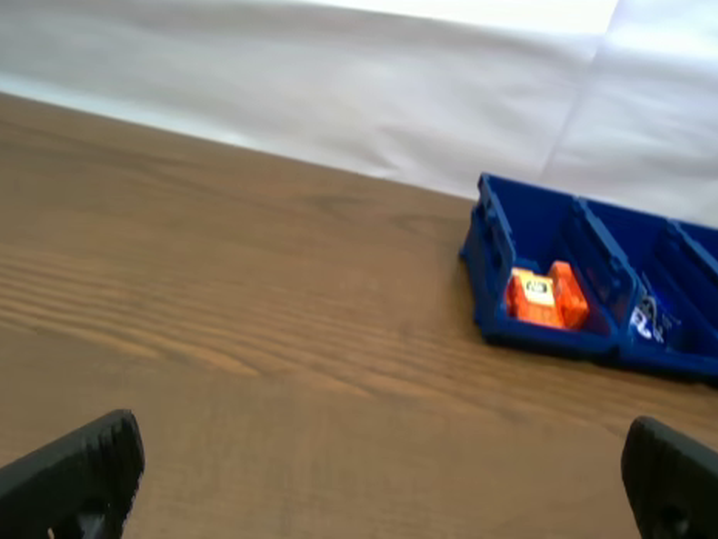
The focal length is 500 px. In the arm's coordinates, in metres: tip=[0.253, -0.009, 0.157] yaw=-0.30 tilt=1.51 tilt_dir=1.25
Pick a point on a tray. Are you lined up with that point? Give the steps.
Tray: at (499, 252)
Where the gripper would land, going straight down: below the picture
Offset right in the picture ≈ 0.108 m
Offset up in the picture ≈ 0.280 m
Picture right, in the arm's axes = (cos(yaw), sin(yaw)) = (cos(-0.30), sin(-0.30)) = (0.955, -0.296)
Picture up, in the arm's axes = (-sin(yaw), cos(yaw)) = (0.296, 0.955)
Move = offset right × picture right + offset up × picture up = 0.108 × (0.955, -0.296) + 0.280 × (0.296, 0.955) = (0.186, 0.235) m
New position = tip + move = (0.253, -0.009) + (0.186, 0.235) = (0.439, 0.226) m
Length of the move = √(0.186² + 0.235²) = 0.300 m
Lined up (within 0.02 m)? 0.300 ≥ 0.02, so no
